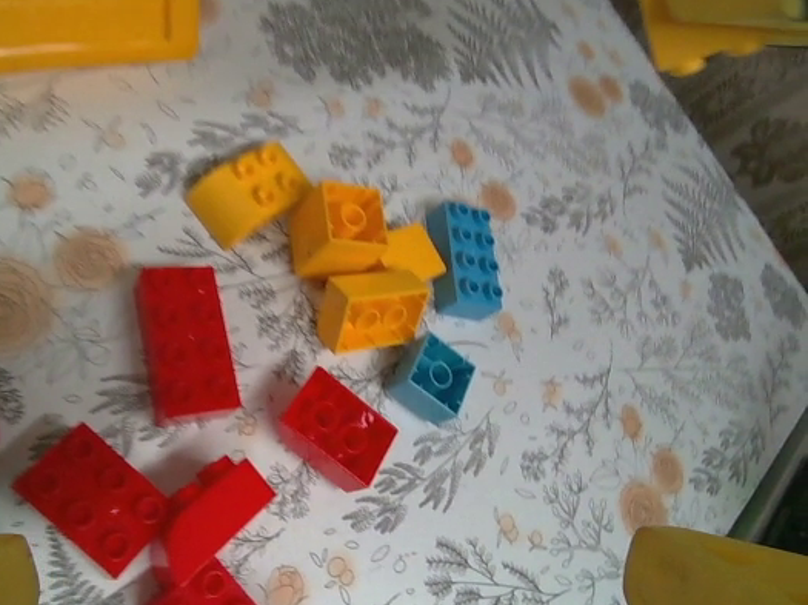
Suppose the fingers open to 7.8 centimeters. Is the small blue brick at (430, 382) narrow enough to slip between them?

Yep

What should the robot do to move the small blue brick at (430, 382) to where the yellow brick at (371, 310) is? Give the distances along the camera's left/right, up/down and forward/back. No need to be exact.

Left 3 centimeters, up 3 centimeters, back 1 centimeter

